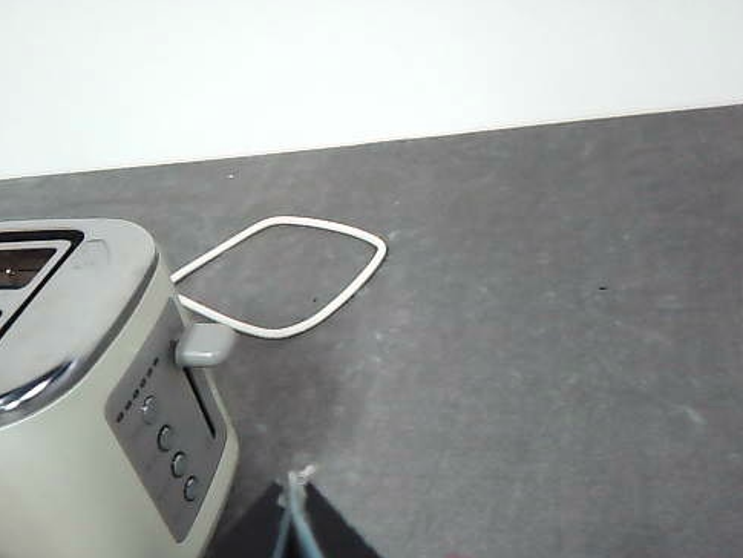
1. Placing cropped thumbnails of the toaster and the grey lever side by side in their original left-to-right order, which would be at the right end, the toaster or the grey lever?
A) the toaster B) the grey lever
B
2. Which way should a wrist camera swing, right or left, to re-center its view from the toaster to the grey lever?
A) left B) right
B
